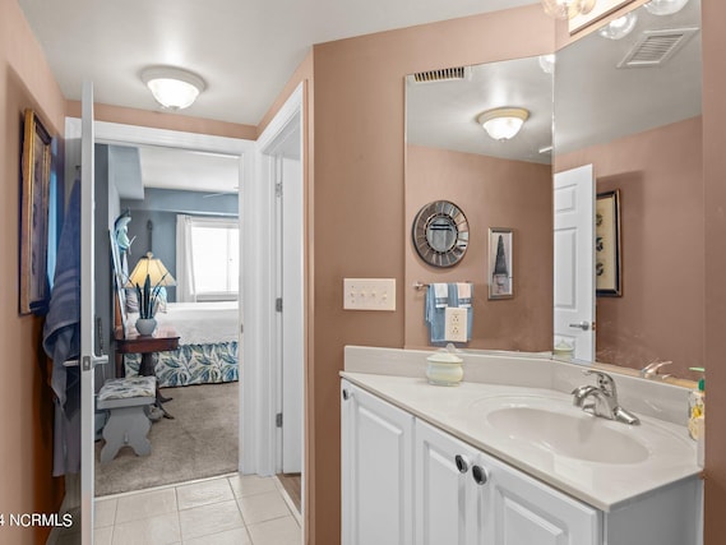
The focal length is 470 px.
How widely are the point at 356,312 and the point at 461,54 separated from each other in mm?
1095

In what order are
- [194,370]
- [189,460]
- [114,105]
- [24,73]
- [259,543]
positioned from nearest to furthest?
[24,73] < [259,543] < [114,105] < [189,460] < [194,370]

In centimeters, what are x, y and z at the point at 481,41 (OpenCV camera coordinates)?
(45, -88, 179)

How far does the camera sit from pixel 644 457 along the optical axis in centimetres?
114

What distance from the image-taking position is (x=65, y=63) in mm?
2158

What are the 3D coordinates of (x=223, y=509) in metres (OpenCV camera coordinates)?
(-0.75, 1.27, 2.53)

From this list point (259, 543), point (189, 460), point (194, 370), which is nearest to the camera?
point (259, 543)

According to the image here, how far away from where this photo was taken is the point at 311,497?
203 centimetres

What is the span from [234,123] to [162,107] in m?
0.42

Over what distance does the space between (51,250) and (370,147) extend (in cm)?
158

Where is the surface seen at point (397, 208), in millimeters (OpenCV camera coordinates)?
(141, -261, 1926)

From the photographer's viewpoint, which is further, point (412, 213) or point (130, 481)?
point (130, 481)

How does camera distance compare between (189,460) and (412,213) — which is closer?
(412,213)

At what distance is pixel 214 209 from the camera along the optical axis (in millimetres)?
7012

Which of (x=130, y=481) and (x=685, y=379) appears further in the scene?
(x=130, y=481)

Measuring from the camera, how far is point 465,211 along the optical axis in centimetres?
181

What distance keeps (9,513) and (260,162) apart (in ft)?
6.81

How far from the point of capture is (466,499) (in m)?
1.21

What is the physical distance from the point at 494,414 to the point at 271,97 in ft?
6.53

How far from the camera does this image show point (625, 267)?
57.0 inches

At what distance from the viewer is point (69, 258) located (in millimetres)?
2083

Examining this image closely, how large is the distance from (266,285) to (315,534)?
1.41m

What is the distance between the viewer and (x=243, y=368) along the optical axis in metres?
2.96
